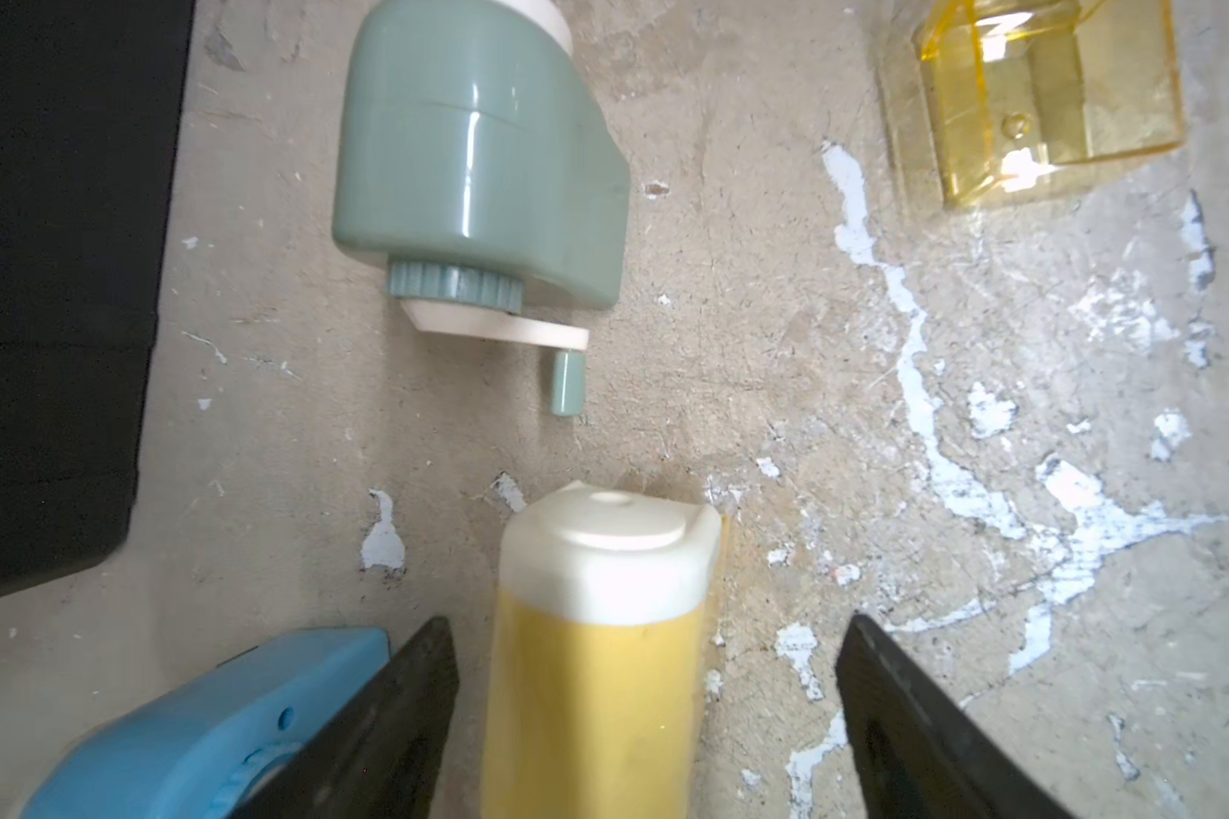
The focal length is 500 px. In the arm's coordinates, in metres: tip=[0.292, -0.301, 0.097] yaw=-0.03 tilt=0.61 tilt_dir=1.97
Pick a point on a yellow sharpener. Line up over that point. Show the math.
Yellow sharpener: at (601, 621)
Spot straight below the gripper: (654, 646)
Gap right in the image ≈ -0.008 m
Gap up in the image ≈ 0.005 m
Image right, in the arm's axes = (cos(yaw), sin(yaw)) = (cos(-0.03), sin(-0.03)) = (1.000, -0.030)
Image up, in the arm's axes = (-sin(yaw), cos(yaw)) = (0.030, 1.000)
Move = gap right · image right + gap up · image up = -0.008 · (1.000, -0.030) + 0.005 · (0.030, 1.000) = (-0.008, 0.005) m
Target = tip + move = (0.292, -0.301) + (-0.008, 0.005) = (0.284, -0.296) m
Length of the move = √((-0.008)² + 0.005²) = 0.009 m
Lined up already (within 0.02 m)? 0.009 < 0.02, so yes
